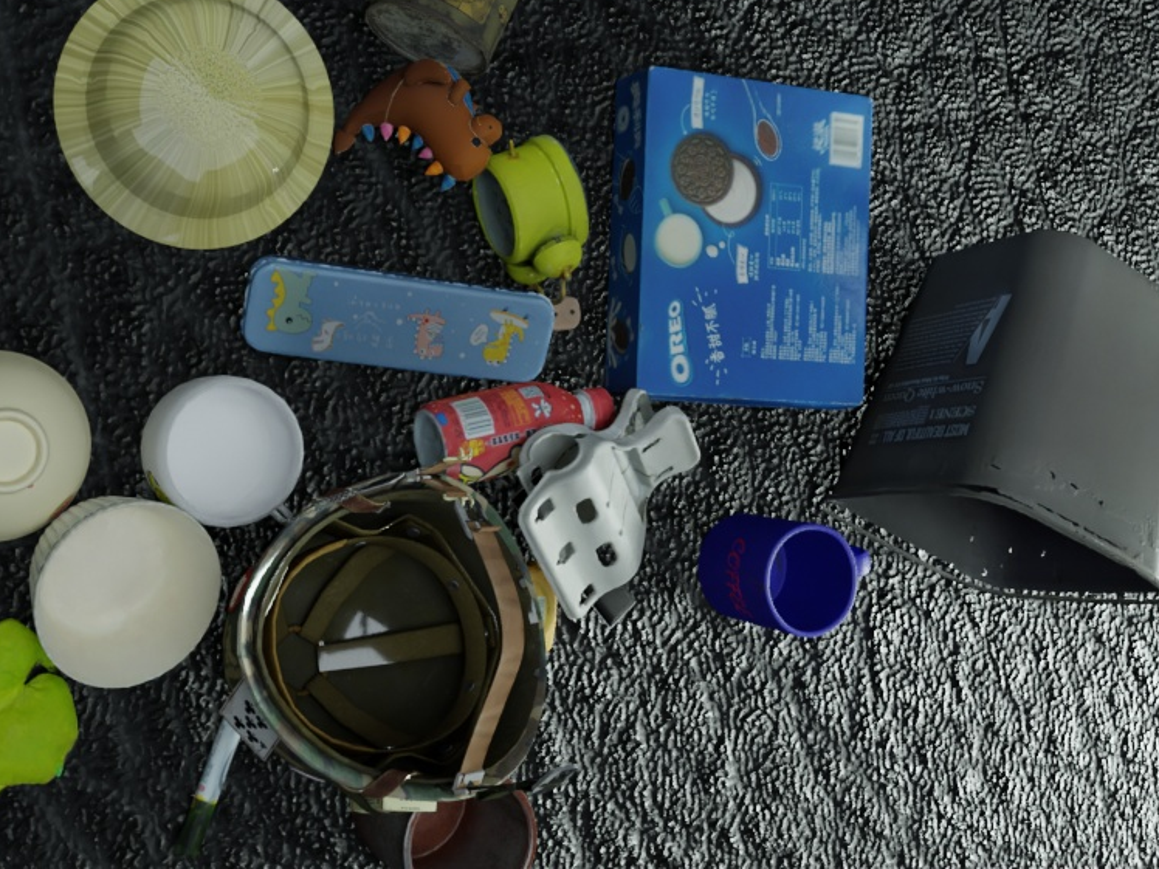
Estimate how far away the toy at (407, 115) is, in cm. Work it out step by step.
Edges: (362, 99), (499, 143)
Real size ≈ 9.6 cm
Size in pixels = √((499 - 362)² + (143 - 99)²) = 144 px
Focal length ≈ 1420 px
Depth = focal length · real size / size in pixels = 1420 · 9.6 / 144 = 94.7 cm
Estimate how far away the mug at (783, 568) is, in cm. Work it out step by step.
Edges: (699, 550), (856, 593)
Real size ≈ 11.9 cm
Size in pixels = √((856 - 699)² + (593 - 550)²) = 163 px
Depth = focal length · real size / size in pixels = 1420 · 11.9 / 163 = 103.7 cm
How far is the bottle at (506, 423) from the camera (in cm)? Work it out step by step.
Edges: (414, 447), (616, 406)
Real size ≈ 14.1 cm
Size in pixels = √((616 - 414)² + (447 - 406)²) = 206 px
Depth = focal length · real size / size in pixels = 1420 · 14.1 / 206 = 97.2 cm
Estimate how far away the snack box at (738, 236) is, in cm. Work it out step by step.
Edges: (738, 77), (738, 405)
Real size ≈ 24.2 cm
Size in pixels = 405 - 77 = 328 px
Depth = focal length · real size / size in pixels = 1420 · 24.2 / 328 = 104.8 cm
